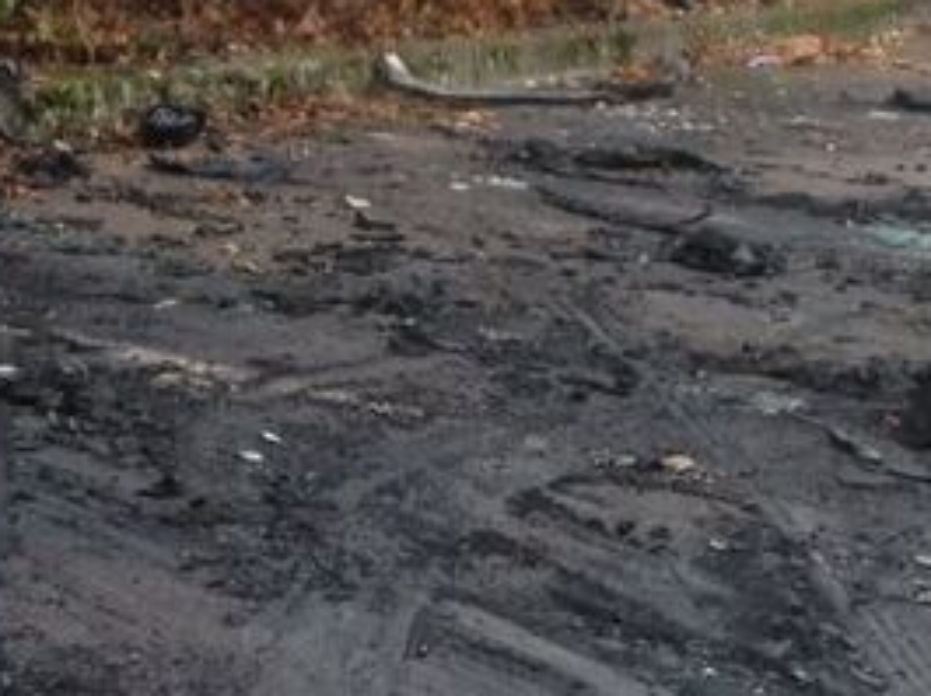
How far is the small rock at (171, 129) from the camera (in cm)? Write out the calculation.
Edges: (137, 125), (206, 125)
True span ≈ 27.5 cm
Span in pixels = 206 - 137 = 69 px
Focal length ≈ 2360 px
Depth = focal length × true span / span in pixels = 2360 × 27.5 / 69 = 940.6 cm
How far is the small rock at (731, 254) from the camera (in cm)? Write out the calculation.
Edges: (671, 242), (780, 265)
True span ≈ 38.2 cm
Span in pixels = √((780 - 671)² + (265 - 242)²) = 111 px
Depth = focal length × true span / span in pixels = 2360 × 38.2 / 111 = 812.2 cm
